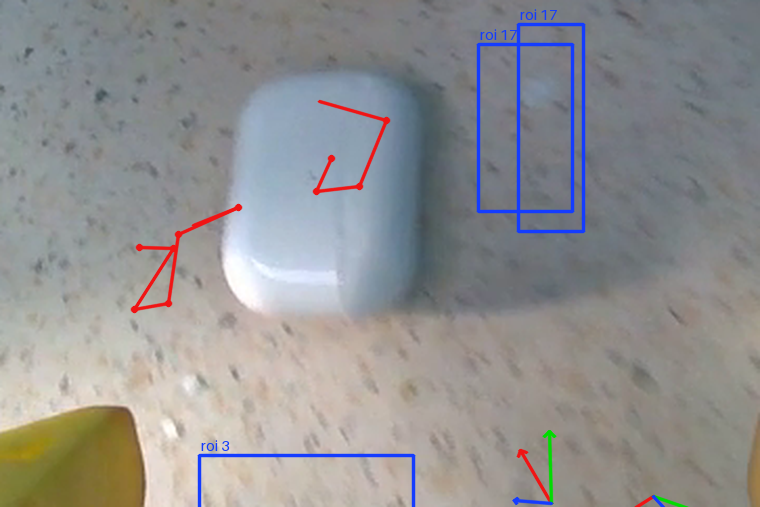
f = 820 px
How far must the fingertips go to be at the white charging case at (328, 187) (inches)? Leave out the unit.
3.8

